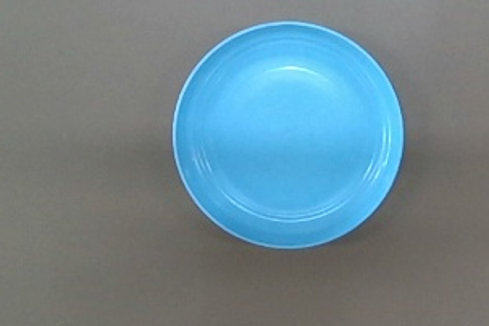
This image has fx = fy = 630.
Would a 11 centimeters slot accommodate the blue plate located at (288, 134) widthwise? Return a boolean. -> false
